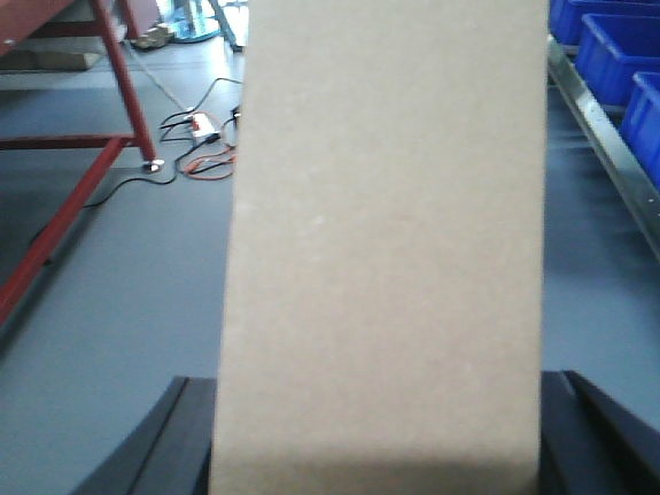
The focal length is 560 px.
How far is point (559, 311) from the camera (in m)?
1.551
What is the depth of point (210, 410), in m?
0.090
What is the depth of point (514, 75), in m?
0.086
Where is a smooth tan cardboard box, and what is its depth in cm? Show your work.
Location: (385, 254)
Edge pixels: (226, 272), (542, 279)
Size in pixels = sqrt((542 - 226)^2 + (279 - 272)^2) = 316 px
Physical size: about 4.4 cm
Depth = focal length * physical size / size in pixels = 560 * 4.4 / 316 = 7.8 cm
